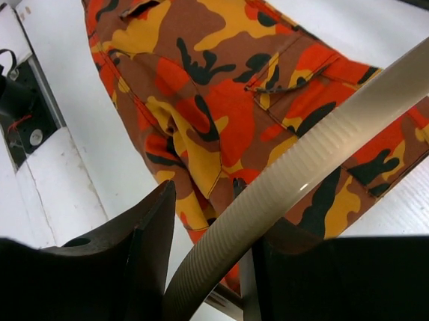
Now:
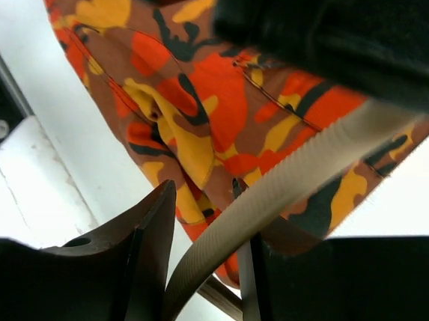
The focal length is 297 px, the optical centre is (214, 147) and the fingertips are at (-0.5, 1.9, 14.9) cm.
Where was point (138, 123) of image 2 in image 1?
[156, 136]
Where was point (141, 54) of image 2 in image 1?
[164, 77]
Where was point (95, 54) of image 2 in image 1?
[124, 75]
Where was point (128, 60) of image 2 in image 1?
[152, 81]
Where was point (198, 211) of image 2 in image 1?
[203, 218]
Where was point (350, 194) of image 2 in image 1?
[343, 211]
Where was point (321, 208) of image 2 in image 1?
[315, 221]
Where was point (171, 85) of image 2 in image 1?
[188, 105]
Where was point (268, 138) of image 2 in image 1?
[271, 156]
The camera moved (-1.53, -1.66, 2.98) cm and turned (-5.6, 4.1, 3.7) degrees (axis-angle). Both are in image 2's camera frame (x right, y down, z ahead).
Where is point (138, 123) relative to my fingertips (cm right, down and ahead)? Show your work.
Same point in image 1: (156, 136)
Lens distortion: small
Corrected for the turn = (156, 136) rotated by (5.6, -4.1, -3.7) degrees = (131, 111)
Parallax in y = 111 − 123 = -12 px
Pixels from centre = 111 − 147 = -36 px
Depth = (focal length × move down − pixels from centre × move ahead) ÷ parallax = (297 × (-1.66) − (-36) × 2.98) ÷ (-12) = (-493.02 − (-107.28)) ÷ (-12) = -385.74 ÷ (-12) = 32.1 cm
Right of the camera = (x − centre x) × depth ÷ focal length = (138 − 214) × 32.1 ÷ 297 = -8.2 cm
Down from the camera = (y − centre y) × depth ÷ focal length = (123 − 147) × 32.1 ÷ 297 = -2.6 cm
From the fingertips = (right, down, depth) − fingertips = (-8.2, -2.6, 32.1) − (-0.5, 1.9, 14.9) = (-7.7, -4.5, 17.2) cm
Would the fingertips close on that exact spot? no
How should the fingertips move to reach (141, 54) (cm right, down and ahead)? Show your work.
Same point in image 1: (164, 77)
Lens distortion: small
Corrected for the turn = (164, 77) rotated by (5.6, -4.1, -3.7) degrees = (134, 48)
Parallax in x = 134 − 141 = -7 px, too small to triangulate
Estimated depth ≈ 35.5 cm
Right of the camera = (x − centre x) × depth ÷ focal length = (141 − 214) × 35.5 ÷ 297 = -8.7 cm
Down from the camera = (y − centre y) × depth ÷ focal length = (54 − 147) × 35.5 ÷ 297 = -11.1 cm
From the fingertips = (right, down, depth) − fingertips = (-8.7, -11.1, 35.5) − (-0.5, 1.9, 14.9) = (-8.2, -13.0, 20.6) cm
Would the fingertips close on that exact spot? no
